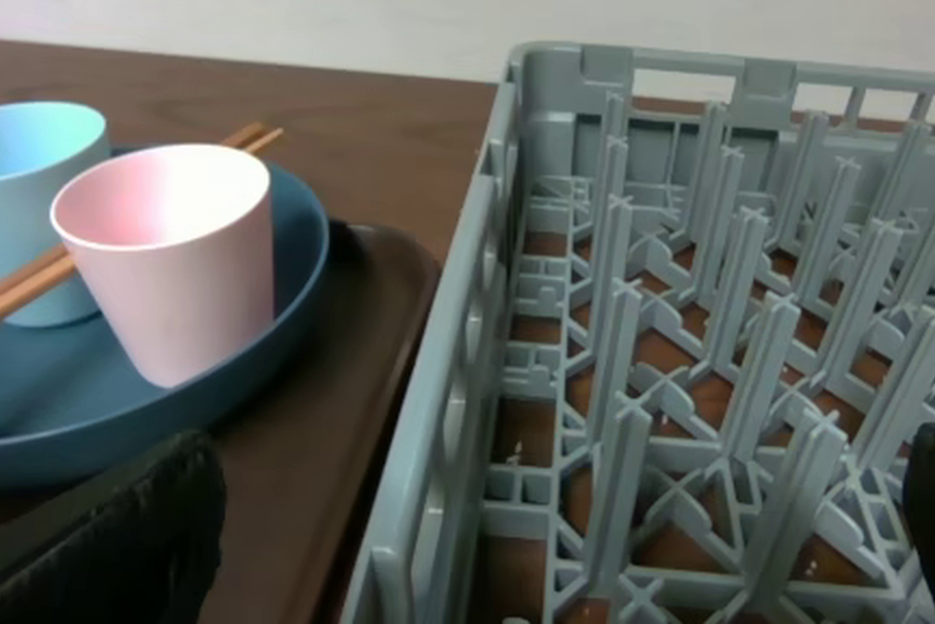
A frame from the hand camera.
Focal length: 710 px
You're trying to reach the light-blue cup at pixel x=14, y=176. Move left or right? Left.
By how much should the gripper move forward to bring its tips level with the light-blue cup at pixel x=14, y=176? Roughly 178 millimetres.
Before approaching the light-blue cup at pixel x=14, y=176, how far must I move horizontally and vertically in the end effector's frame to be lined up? 206 millimetres left and 21 millimetres down.
